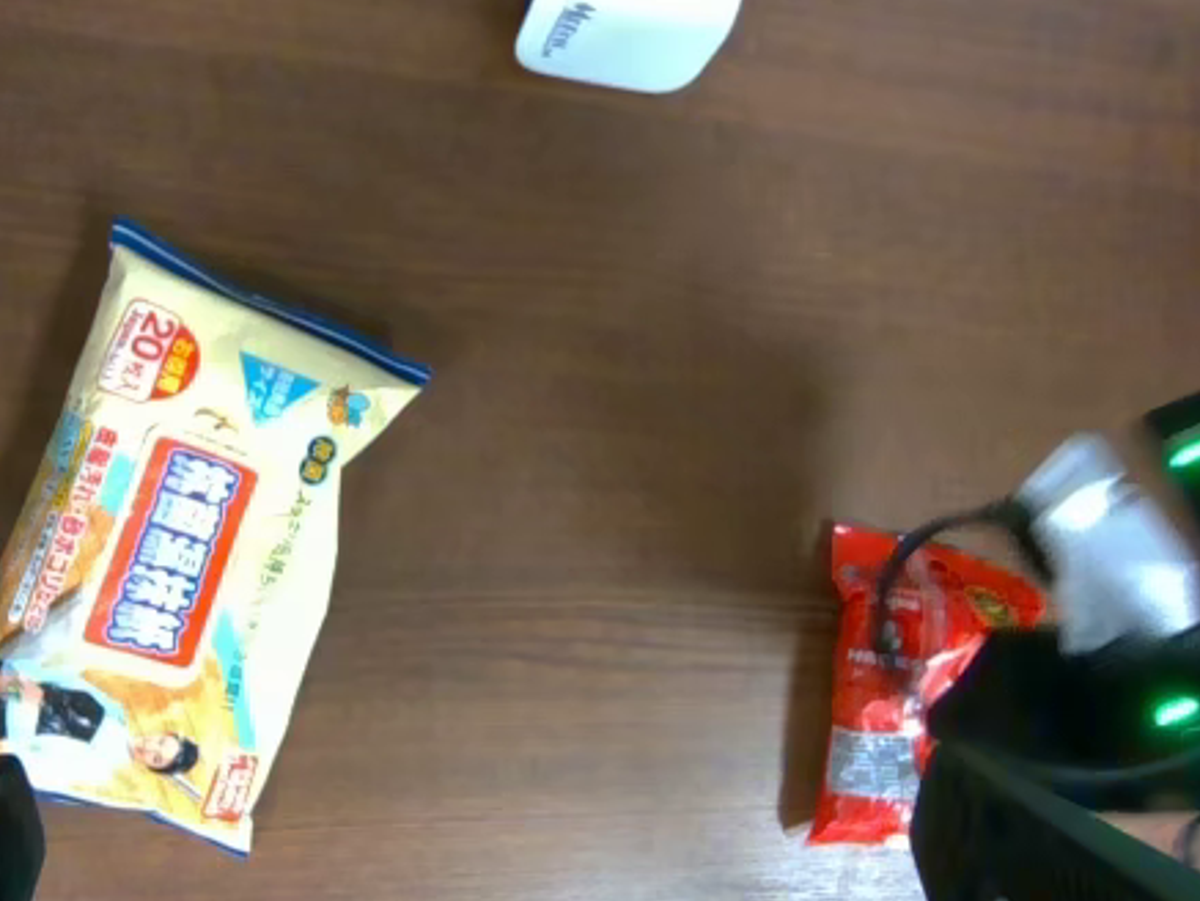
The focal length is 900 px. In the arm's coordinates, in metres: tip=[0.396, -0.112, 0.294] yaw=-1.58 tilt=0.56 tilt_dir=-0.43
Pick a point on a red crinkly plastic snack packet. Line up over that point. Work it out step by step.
Red crinkly plastic snack packet: pixel (959, 597)
Going straight down, the gripper lands at: (310, 599)
Gap right in the picture ≈ 0.317 m
Gap up in the picture ≈ -0.003 m
Picture right, in the arm's axes = (cos(yaw), sin(yaw)) = (cos(-1.58), sin(-1.58)) = (-0.009, -1.000)
Picture up, in the arm's axes = (-sin(yaw), cos(yaw)) = (1.000, -0.009)
Move = gap right × picture right + gap up × picture up = 0.317 × (-0.009, -1.000) + (-0.003) × (1.000, -0.009) = (-0.006, -0.317) m
New position = tip + move = (0.396, -0.112) + (-0.006, -0.317) = (0.390, -0.429) m
Length of the move = √((-0.006)² + (-0.317)²) = 0.317 m
Lined up to begin with (within 0.02 m)? 0.317 ≥ 0.02, so no
